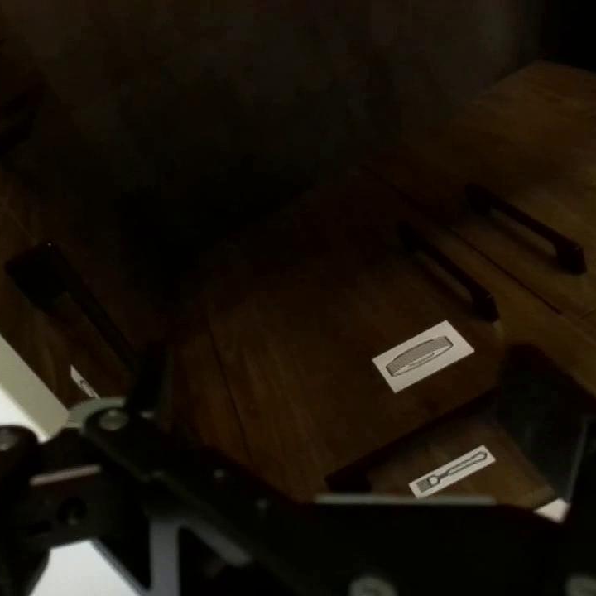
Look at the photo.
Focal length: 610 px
(1) If a marble started at the long dark handle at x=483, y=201 and rolled straight toward the left edge of the photo, would it cross the photo's centre line?
Solution: Yes.
(2) Would a gripper starting at the left edge of the image have less or more risk of hitting the long dark handle than one at the right edge?
Solution: Less.
